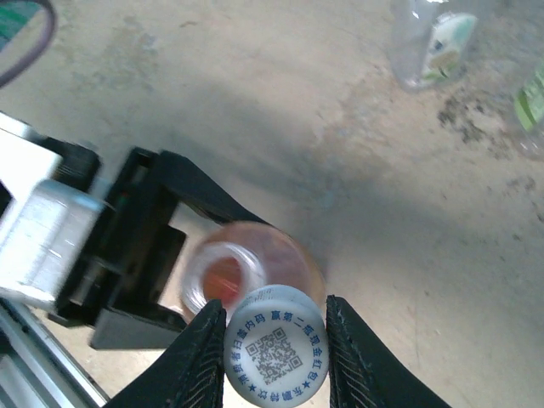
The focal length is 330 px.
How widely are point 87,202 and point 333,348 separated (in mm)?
94

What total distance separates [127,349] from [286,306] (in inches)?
4.37

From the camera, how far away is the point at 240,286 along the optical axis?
0.448 ft

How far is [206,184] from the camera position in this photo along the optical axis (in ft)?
0.604

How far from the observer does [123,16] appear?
0.456 metres

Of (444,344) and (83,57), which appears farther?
(83,57)

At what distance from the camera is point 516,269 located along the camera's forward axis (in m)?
0.259

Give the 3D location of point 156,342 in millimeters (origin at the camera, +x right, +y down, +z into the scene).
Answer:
(-57, 70, 165)

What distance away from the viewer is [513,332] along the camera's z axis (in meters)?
0.246

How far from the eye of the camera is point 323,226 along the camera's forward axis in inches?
11.94

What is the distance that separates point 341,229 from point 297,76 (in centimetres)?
17.6

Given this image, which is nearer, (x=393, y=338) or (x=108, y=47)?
(x=393, y=338)

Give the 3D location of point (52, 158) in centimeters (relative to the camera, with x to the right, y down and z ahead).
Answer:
(-8.1, -1.6, 12.1)

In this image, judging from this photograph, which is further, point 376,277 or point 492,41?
point 492,41

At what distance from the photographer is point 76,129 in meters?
0.407

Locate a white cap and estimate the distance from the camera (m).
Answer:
[274, 344], 0.090 m

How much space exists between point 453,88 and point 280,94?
6.76 inches

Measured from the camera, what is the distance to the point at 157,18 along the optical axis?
0.440m
